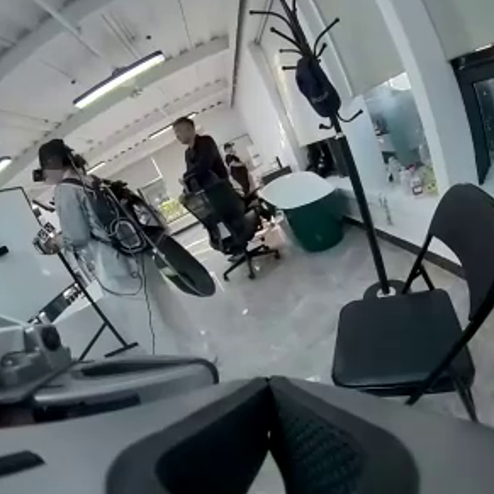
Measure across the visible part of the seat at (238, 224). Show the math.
Physical span ≈ 63.3 cm
Edges: (211, 240), (261, 212)
Span in pixels = √((261 − 211)² + (240 − 212)²) = 57 px
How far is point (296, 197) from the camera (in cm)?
251.5
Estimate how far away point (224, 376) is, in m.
1.493
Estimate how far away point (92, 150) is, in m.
4.424
